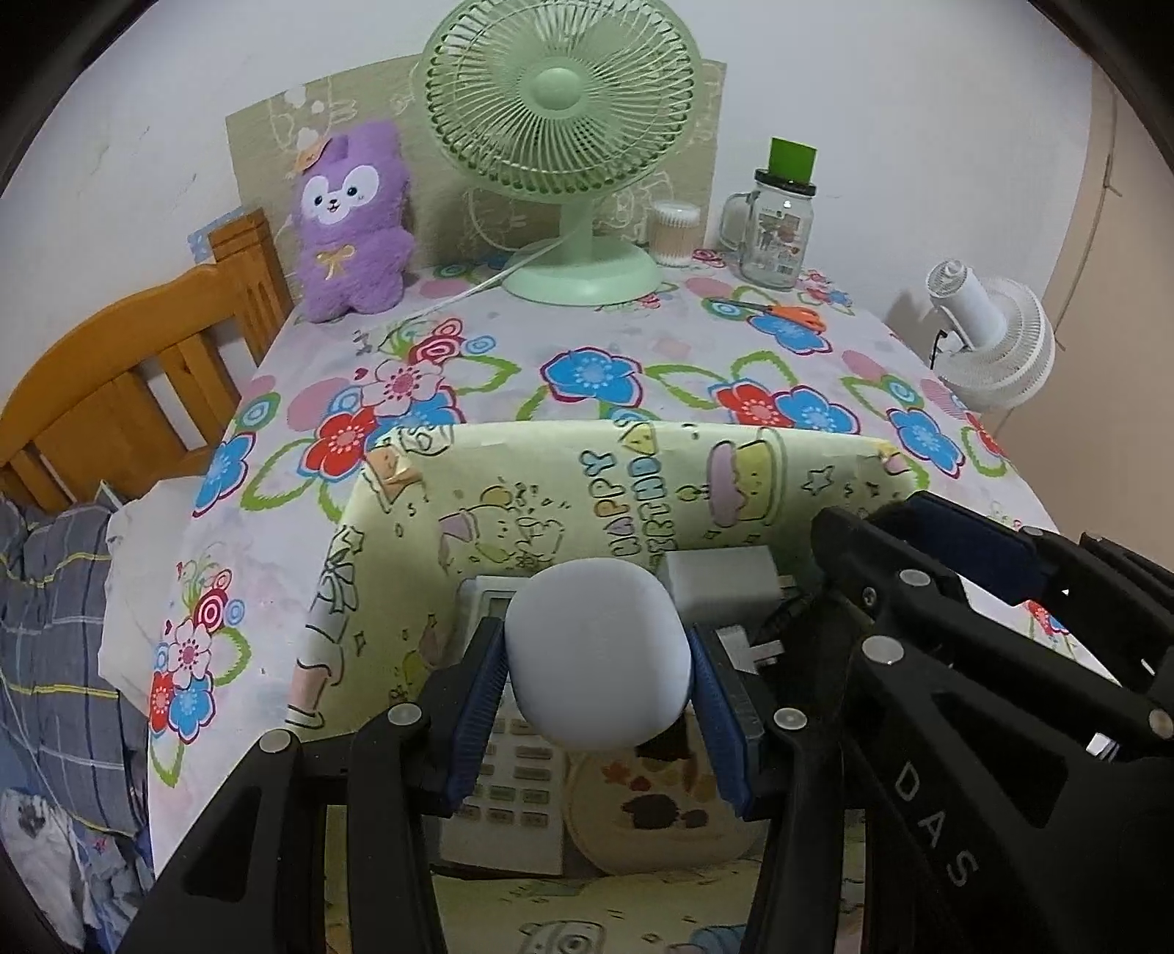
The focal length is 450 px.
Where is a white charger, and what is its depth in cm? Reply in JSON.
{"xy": [719, 583], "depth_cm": 16.7}
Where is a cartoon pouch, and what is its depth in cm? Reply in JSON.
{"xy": [660, 814], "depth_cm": 12.7}
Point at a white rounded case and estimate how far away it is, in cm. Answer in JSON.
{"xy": [598, 653], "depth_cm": 10.5}
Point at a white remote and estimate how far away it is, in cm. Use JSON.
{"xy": [506, 792], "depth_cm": 13.3}
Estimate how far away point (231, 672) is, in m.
0.17
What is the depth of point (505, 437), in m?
0.14
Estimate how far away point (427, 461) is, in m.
0.15
